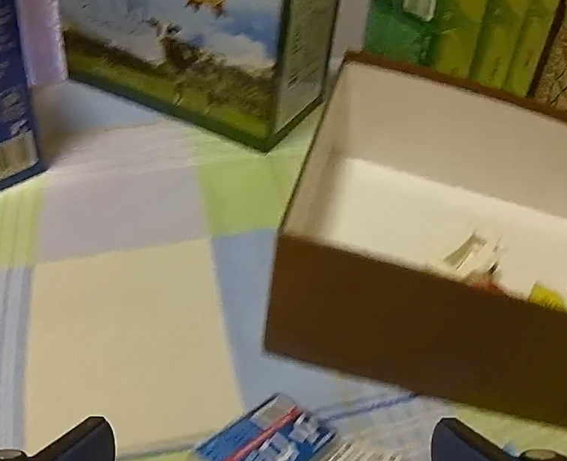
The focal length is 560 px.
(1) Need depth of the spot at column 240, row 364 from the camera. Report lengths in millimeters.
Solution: 374
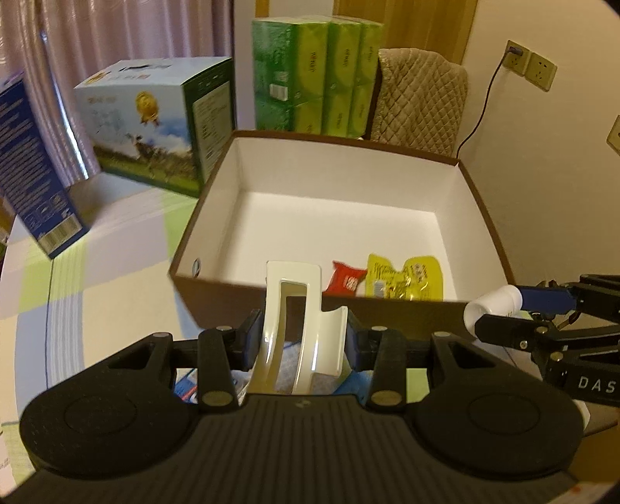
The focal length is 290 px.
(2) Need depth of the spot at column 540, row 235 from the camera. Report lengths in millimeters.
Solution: 663
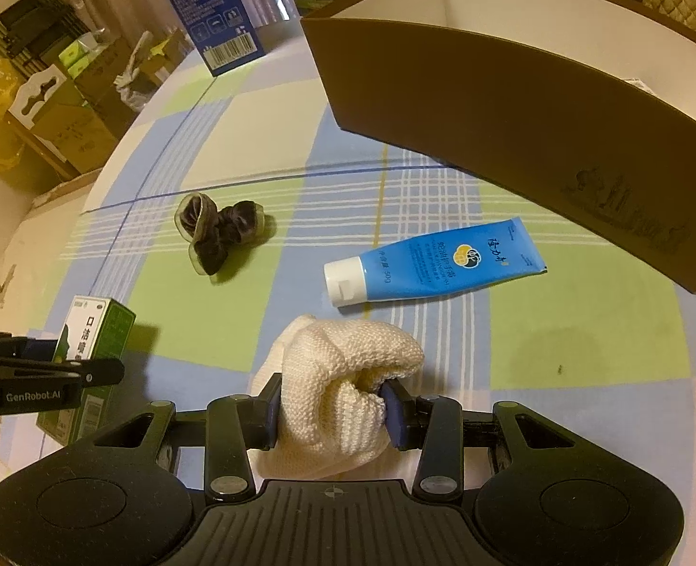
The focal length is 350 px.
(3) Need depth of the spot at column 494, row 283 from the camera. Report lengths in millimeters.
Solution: 213
